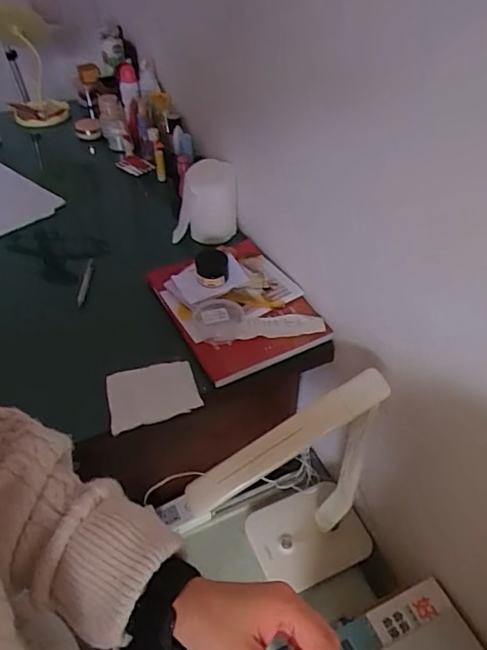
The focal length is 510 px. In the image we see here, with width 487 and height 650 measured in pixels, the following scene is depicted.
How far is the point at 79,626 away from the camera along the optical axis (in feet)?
1.169

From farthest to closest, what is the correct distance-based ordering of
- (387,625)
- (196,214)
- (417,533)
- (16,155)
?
1. (16,155)
2. (196,214)
3. (417,533)
4. (387,625)

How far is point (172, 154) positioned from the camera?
3.504ft

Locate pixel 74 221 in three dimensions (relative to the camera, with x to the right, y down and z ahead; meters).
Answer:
(-0.574, -0.350, 1.746)

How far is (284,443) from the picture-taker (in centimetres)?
67.0

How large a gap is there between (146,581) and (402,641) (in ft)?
1.652

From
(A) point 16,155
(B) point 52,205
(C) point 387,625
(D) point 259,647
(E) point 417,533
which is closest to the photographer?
(D) point 259,647

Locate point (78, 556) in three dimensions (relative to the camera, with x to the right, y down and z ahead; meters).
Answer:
(-0.113, 0.159, 0.354)

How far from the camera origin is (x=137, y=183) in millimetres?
1309

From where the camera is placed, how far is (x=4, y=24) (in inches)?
42.18

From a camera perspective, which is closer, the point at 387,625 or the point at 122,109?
the point at 387,625

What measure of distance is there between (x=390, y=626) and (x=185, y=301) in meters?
0.554

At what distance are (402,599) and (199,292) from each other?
1.785ft

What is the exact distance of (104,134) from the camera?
120.4 cm

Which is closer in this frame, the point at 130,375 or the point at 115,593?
the point at 115,593

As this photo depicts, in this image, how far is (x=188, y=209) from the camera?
36.88 inches

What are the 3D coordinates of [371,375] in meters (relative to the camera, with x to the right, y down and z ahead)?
(0.165, 0.066, 0.665)

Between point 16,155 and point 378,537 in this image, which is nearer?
point 378,537

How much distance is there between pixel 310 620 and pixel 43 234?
1611 millimetres

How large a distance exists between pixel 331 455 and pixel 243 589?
2.286 feet

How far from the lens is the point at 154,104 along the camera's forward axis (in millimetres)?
1147

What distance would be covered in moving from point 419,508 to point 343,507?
0.418 feet

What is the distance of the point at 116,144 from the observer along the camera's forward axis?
119.5 cm
